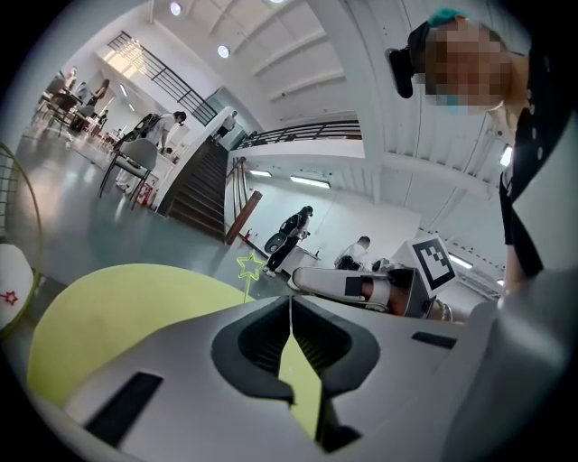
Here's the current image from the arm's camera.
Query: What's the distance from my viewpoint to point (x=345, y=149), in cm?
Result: 190.8
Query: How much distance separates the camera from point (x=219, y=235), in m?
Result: 2.522
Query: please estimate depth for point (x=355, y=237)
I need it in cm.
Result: 254.6
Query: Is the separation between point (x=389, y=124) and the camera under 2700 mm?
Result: Yes.
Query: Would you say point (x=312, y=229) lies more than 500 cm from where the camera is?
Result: No.
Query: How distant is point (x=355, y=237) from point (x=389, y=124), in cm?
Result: 199.2
